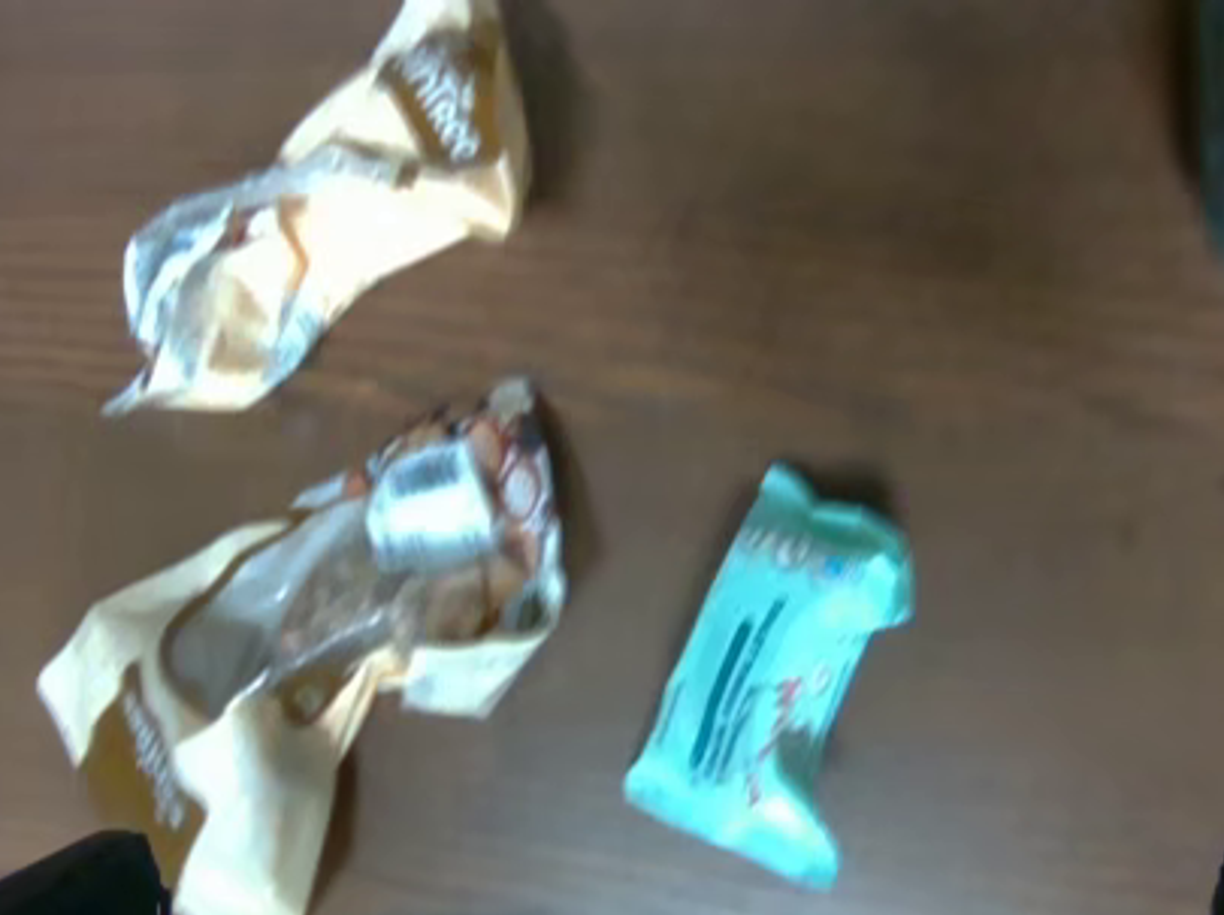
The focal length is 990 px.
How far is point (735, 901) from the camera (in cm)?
34.2
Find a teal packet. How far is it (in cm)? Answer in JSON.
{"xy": [811, 590], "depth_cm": 30.2}
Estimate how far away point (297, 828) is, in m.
0.331
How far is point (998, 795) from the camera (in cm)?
33.3
